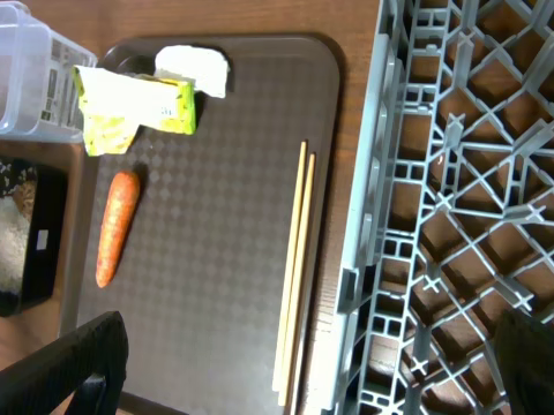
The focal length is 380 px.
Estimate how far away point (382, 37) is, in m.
0.248
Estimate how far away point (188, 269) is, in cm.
39.7
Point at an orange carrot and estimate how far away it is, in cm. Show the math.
Pixel: (125, 185)
Edge pixels: (97, 282), (130, 172)
Size in pixels = √((130 − 97)² + (282 − 172)²) = 115 px
Real size ≈ 13.1 cm
Distance from the camera = focal length × real size / size in pixels = 380 × 13.1 / 115 = 43.3 cm
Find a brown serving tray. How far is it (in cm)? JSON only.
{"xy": [194, 292], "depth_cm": 39.4}
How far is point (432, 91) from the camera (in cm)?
32.2
